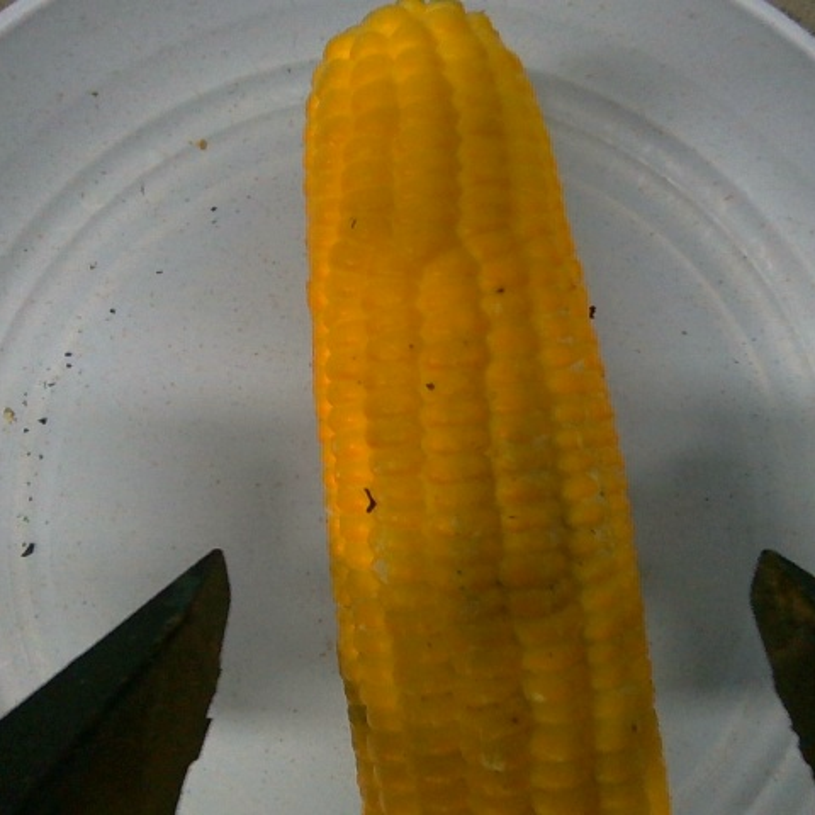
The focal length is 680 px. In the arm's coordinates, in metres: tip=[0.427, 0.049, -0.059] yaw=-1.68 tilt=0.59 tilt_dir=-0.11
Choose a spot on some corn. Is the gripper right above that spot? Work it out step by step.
Corn: pixel (494, 663)
Going straight down, the gripper lands at: (475, 567)
Offset right in the image ≈ 0.001 m
Offset up in the image ≈ -0.010 m
Image right, in the arm's axes = (cos(yaw), sin(yaw)) = (cos(-1.68), sin(-1.68)) = (-0.109, -0.994)
Image up, in the arm's axes = (-sin(yaw), cos(yaw)) = (0.994, -0.109)
Move = offset right × image right + offset up × image up = 0.001 × (-0.109, -0.994) + (-0.010) × (0.994, -0.109) = (-0.010, 0.000) m
Target = tip + move = (0.427, 0.049) + (-0.010, 0.000) = (0.417, 0.049) m
Distance to move = √((-0.010)² + 0.000²) = 0.010 m
Lined up (within 0.02 m)? 0.010 < 0.02, so yes
